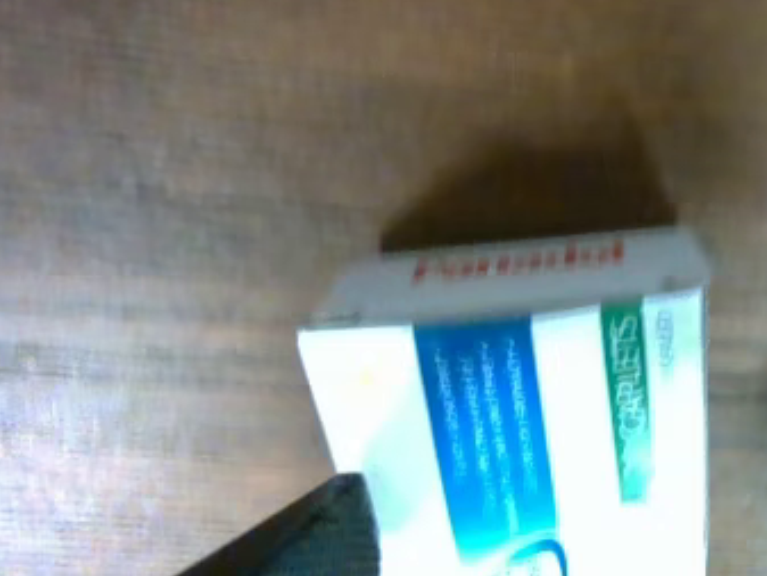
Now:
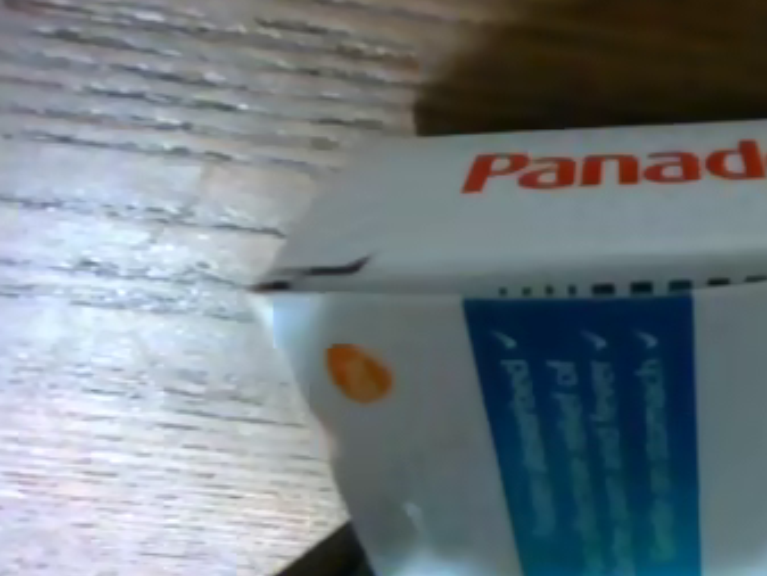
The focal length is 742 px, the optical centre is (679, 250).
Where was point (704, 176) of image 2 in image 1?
[544, 265]
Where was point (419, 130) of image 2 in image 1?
[382, 249]
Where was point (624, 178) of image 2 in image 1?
[500, 268]
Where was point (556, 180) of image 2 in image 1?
[463, 272]
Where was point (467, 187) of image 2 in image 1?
[414, 277]
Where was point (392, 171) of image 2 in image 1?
[370, 271]
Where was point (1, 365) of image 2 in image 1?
[77, 431]
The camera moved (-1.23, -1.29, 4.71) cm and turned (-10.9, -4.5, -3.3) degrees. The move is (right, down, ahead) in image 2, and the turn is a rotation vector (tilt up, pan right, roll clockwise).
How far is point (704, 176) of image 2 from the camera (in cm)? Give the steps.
Match in image 1: (544, 265)
Lens distortion: small
Corrected for the turn = (544, 265) rotated by (10.9, 4.5, 3.3) degrees = (605, 117)
Shift in x = 605 - 704 = -99 px
Pixels from centre = 605 - 679 = -74 px
Depth = (focal length × move right - pixels from centre × move ahead) / shift = (742 × (-1.23) - (-74) × 4.71) / (-99) = (-912.66 - (-348.54)) / (-99) = -564.12 / (-99) = 5.7 cm
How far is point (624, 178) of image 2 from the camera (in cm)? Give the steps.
Match in image 1: (500, 268)
Lens distortion: small
Corrected for the turn = (500, 268) rotated by (10.9, 4.5, 3.3) degrees = (562, 118)
Shift in x = 562 - 624 = -62 px
Pixels from centre = 562 - 679 = -117 px
Depth = (focal length × move right - pixels from centre × move ahead) / shift = (742 × (-1.23) - (-117) × 4.71) / (-62) = (-912.66 - (-551.07)) / (-62) = -361.59 / (-62) = 5.8 cm
